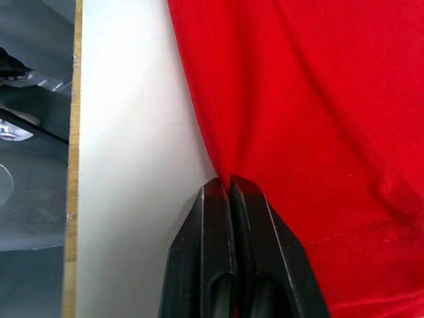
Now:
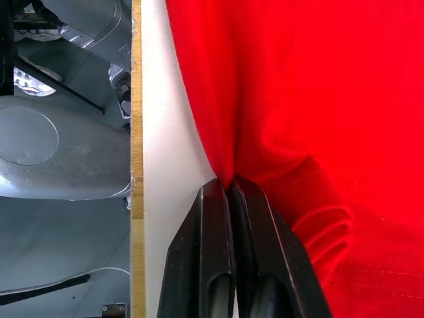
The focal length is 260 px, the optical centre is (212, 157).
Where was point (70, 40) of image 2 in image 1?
[39, 84]
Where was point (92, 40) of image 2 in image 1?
[61, 82]
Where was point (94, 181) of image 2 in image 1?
[56, 227]
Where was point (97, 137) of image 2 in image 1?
[60, 179]
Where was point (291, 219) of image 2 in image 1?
hidden
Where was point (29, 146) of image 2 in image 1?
out of view
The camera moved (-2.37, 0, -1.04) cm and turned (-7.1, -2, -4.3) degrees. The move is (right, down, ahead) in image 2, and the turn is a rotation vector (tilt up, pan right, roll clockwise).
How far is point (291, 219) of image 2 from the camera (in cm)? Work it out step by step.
Same point in image 1: hidden, so can't triangulate
Depth ≈ 8.8 cm
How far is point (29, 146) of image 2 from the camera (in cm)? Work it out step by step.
Same point in image 1: out of view, so can't triangulate
Depth ≈ 22.7 cm
